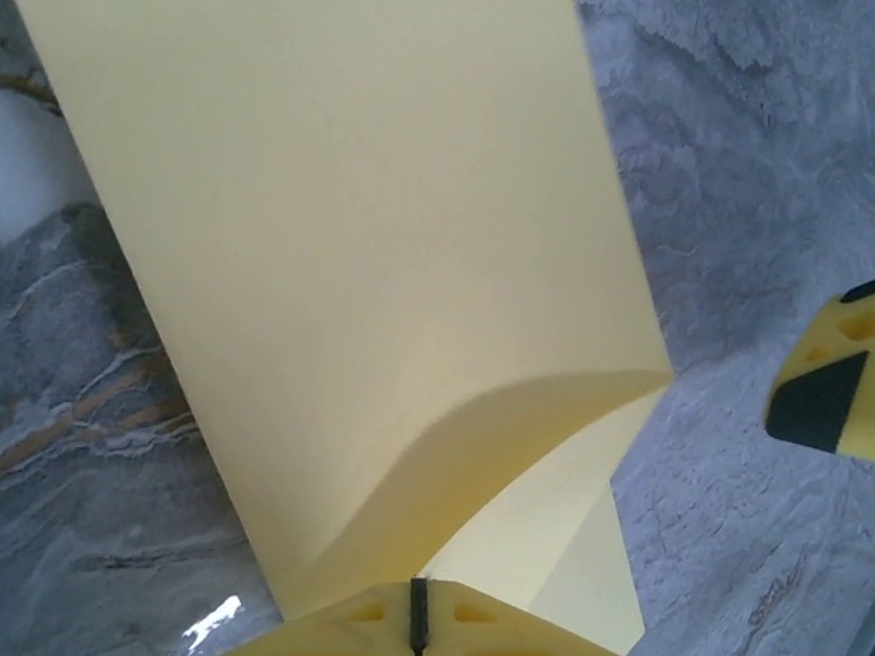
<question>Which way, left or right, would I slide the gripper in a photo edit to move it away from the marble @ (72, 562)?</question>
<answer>Right</answer>
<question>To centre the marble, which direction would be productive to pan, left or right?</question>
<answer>Left</answer>
